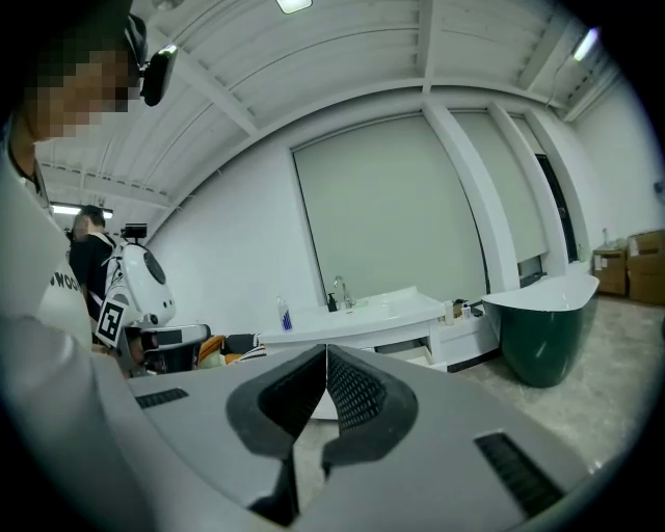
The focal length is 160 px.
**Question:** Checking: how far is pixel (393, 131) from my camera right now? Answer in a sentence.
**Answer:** The z-distance from the camera to pixel (393, 131) is 1.33 m.

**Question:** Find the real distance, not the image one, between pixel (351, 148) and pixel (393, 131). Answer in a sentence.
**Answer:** Taking depth into account, pixel (351, 148) and pixel (393, 131) are 0.51 m apart.

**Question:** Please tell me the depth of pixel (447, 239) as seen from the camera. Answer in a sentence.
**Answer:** Pixel (447, 239) has a depth from the camera of 1.23 m.

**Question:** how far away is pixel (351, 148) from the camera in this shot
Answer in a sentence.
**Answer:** Measured from the camera, pixel (351, 148) is 1.43 m away.

